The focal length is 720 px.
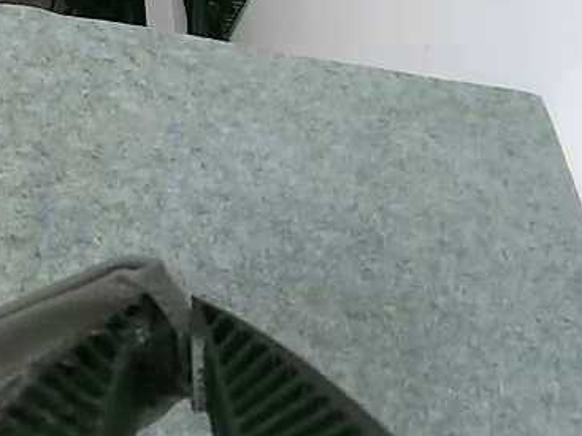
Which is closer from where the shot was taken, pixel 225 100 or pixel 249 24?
pixel 225 100

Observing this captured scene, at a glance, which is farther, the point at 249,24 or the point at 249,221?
the point at 249,24

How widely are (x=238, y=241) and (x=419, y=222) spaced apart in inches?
4.79

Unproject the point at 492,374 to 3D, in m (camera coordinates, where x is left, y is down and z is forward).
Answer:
(-0.116, 0.091, 0.436)

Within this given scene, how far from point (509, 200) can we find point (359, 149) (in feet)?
0.356

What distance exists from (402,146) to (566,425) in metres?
0.192

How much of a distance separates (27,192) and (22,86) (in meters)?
0.069

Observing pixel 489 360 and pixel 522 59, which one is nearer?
pixel 489 360

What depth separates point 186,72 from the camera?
44.7cm

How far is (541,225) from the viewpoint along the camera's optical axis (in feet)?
1.629

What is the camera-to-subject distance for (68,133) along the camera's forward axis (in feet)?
1.316

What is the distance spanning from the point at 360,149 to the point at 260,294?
0.126 m

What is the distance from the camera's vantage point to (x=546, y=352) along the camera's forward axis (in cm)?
45.6

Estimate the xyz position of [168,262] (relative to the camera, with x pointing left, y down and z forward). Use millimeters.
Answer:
(67, 24, 391)

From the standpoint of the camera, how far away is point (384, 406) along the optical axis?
0.403 m

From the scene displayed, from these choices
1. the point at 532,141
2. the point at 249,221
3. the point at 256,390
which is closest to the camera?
the point at 256,390

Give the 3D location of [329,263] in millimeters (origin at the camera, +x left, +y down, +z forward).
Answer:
(-22, 27, 427)

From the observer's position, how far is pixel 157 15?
1024 millimetres

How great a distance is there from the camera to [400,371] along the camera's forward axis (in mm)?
415

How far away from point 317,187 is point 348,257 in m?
0.047

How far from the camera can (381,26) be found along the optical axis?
758mm

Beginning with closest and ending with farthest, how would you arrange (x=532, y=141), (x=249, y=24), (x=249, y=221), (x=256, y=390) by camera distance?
(x=256, y=390)
(x=249, y=221)
(x=532, y=141)
(x=249, y=24)

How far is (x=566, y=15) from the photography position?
1.806 ft
